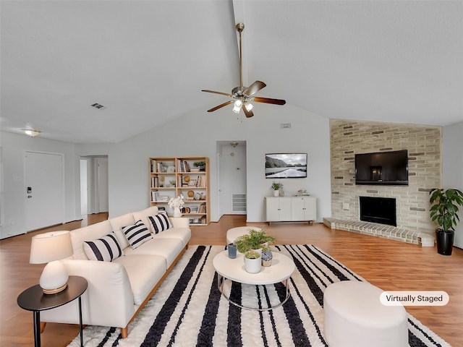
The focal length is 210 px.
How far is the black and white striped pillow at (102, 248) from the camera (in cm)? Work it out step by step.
Opposite edges: (86, 255), (119, 244)
Real size ≈ 35.3 cm
Size in pixels = √((119 − 86)² + (255 − 244)²) = 35 px
Depth = focal length × real size / size in pixels = 210 × 35.3 / 35 = 211.8 cm
